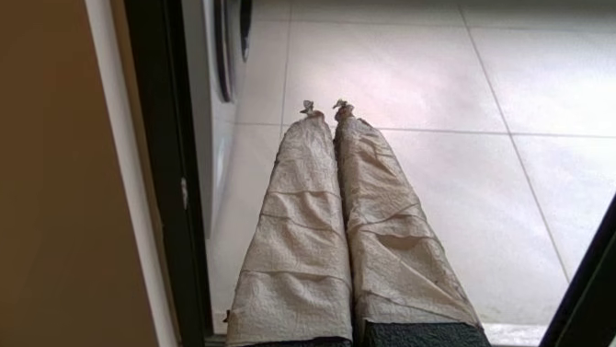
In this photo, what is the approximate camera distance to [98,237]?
0.645 m

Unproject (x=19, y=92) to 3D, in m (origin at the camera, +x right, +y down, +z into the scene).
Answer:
(-0.251, -0.071, 0.507)

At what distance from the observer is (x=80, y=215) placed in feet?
2.030

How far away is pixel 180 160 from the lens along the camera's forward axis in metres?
0.676

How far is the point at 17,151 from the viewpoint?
1.822 feet

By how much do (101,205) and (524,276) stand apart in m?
0.889

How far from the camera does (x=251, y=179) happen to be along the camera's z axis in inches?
54.09

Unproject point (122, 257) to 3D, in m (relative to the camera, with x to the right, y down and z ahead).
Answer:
(-0.210, 0.094, 0.669)

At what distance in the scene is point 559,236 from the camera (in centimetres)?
128.2

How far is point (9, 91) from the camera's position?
1.664ft

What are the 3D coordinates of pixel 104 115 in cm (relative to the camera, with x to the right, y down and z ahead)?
(-18.3, -5.2, 52.8)

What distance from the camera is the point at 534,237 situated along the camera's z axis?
1.280 m

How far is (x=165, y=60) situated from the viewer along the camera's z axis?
0.581m
